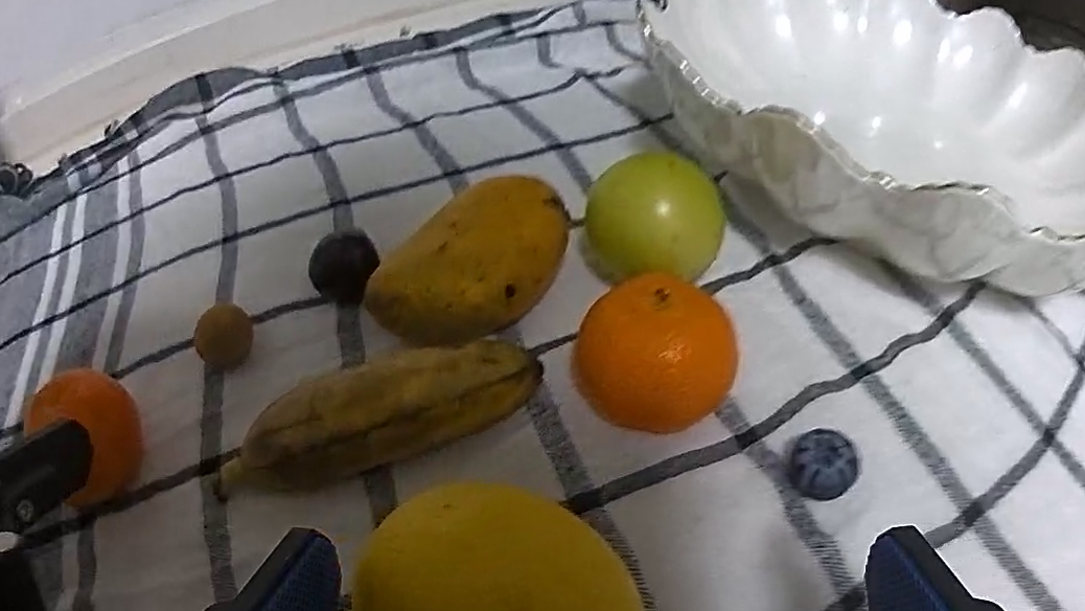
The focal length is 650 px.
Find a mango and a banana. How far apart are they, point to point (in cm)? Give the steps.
Mango: pixel (474, 258), depth ~ 19.8 cm
Banana: pixel (395, 415), depth ~ 16.8 cm
Gap in the image plane ~ 4.9 cm
Depth gap = 19.8 - 16.8 = 3.0 cm
Distance = sqrt(gap in the image plane**2 + depth gap**2) = sqrt(4.9**2 + 3.0**2) = 5.7 cm
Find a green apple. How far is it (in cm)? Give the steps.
Pixel: (653, 217)
Edges: (584, 218), (726, 215)
Apparent size = sqrt((726 - 584)**2 + (218 - 215)**2) = 142 px
Real size ~ 4.8 cm
Depth = focal length * real size / apparent size = 650 * 4.8 / 142 = 22.0 cm
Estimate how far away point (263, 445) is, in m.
0.163
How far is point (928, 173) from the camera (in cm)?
29.1
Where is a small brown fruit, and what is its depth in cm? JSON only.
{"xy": [223, 334], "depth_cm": 19.6}
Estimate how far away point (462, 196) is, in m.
0.218
